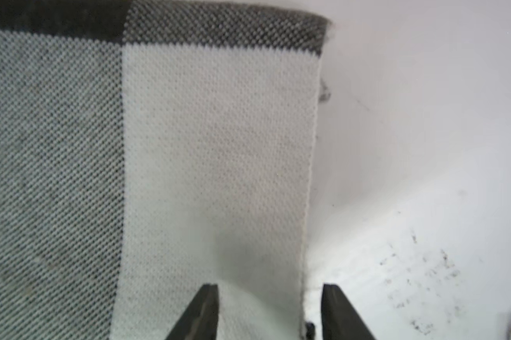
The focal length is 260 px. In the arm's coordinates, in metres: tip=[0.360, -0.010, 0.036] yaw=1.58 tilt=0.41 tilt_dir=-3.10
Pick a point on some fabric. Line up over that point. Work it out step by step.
Fabric: at (103, 128)
Spot straight below the gripper: (264, 260)
Offset right in the image ≈ -0.063 m
Offset up in the image ≈ 0.058 m
Image right, in the arm's axes = (cos(yaw), sin(yaw)) = (cos(1.58), sin(1.58)) = (-0.009, 1.000)
Image up, in the arm's axes = (-sin(yaw), cos(yaw)) = (-1.000, -0.009)
Move = offset right × image right + offset up × image up = -0.063 × (-0.009, 1.000) + 0.058 × (-1.000, -0.009) = (-0.057, -0.064) m
Goal = tip + move = (0.360, -0.010) + (-0.057, -0.064) = (0.303, -0.074) m
Length of the move = √((-0.057)² + (-0.064)²) = 0.086 m
Lined up already (within 0.02 m)? 0.086 ≥ 0.02, so no
